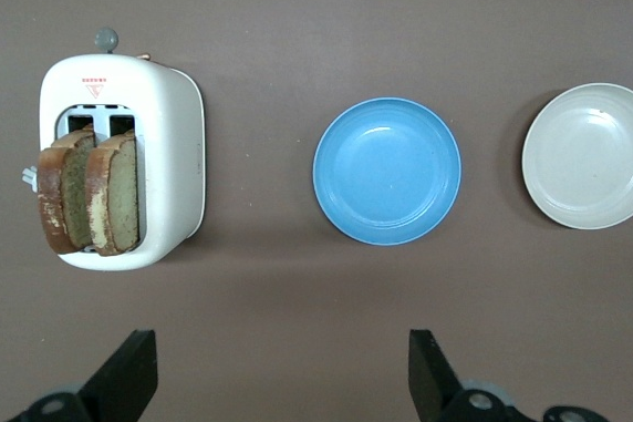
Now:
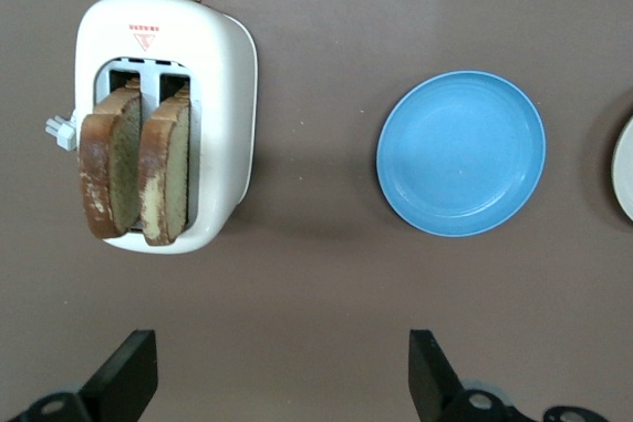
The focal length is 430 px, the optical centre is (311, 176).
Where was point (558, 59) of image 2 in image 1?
[461, 82]
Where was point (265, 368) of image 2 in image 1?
[234, 389]
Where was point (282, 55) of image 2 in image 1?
[225, 99]
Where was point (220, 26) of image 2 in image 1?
[158, 73]
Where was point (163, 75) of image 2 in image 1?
[112, 117]
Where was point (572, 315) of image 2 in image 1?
[514, 312]
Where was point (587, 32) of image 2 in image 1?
[482, 58]
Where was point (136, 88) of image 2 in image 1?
[91, 129]
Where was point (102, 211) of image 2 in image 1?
[57, 225]
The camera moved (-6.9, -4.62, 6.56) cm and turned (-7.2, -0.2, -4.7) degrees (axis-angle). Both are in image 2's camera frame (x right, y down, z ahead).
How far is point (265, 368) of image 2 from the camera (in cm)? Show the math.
Same point in image 1: (234, 389)
Lens distortion: small
Corrected for the turn = (234, 389) rotated by (7.2, 0.2, 4.7) degrees = (225, 319)
Parallax in y = 319 - 368 = -49 px
Pixels from centre = 319 - 176 = 143 px
Depth = (focal length · move down - pixels from centre · move ahead) / parallax = (430 · (-4.62) - 143 · 6.56) / (-49) = (-1986.6 - 938.08) / (-49) = -2924.68 / (-49) = 59.7 cm
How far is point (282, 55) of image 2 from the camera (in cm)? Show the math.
Same point in image 1: (225, 99)
Lens distortion: small
Corrected for the turn = (225, 99) rotated by (7.2, 0.2, 4.7) degrees = (233, 35)
Parallax in x = 233 - 282 = -49 px
Pixels from centre = 233 - 311 = -78 px
Depth = (focal length · move right - pixels from centre · move ahead) / parallax = (430 · (-6.9) - (-78) · 6.56) / (-49) = (-2967 - (-511.68)) / (-49) = -2455.32 / (-49) = 50.1 cm
